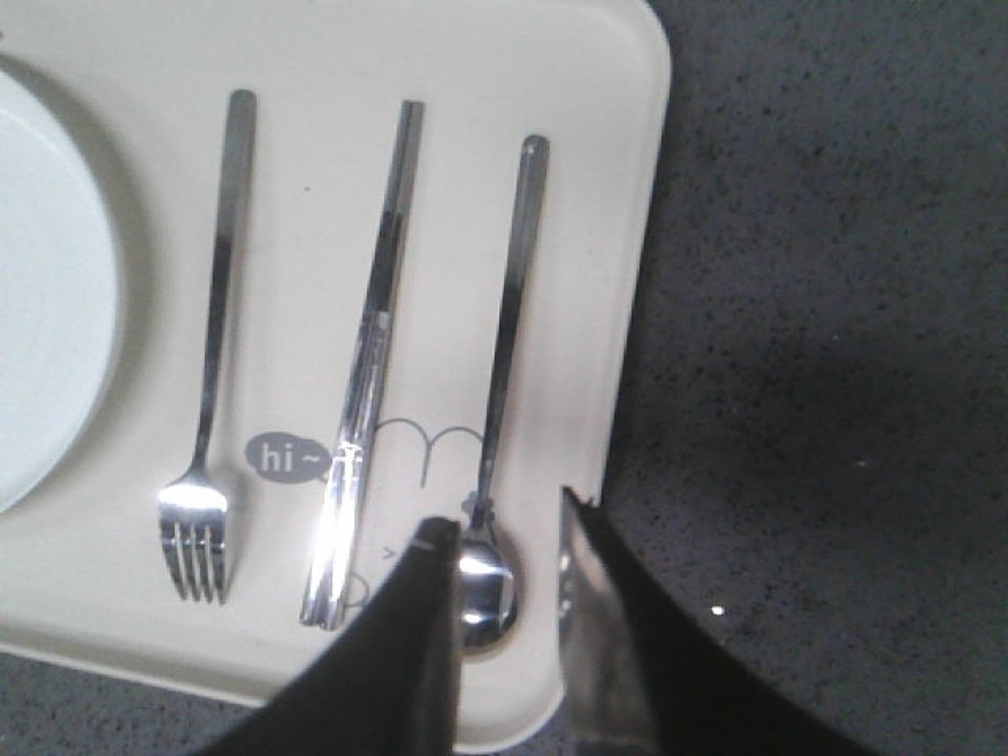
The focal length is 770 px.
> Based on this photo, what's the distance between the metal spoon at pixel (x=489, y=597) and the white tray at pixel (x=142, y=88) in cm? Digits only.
22.5
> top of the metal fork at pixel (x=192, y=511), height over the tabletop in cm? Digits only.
1.5
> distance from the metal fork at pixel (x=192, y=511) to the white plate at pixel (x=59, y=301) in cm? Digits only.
9.3
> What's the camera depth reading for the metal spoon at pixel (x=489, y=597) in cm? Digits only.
27.0
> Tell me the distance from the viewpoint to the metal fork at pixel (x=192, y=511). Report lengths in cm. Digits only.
27.3
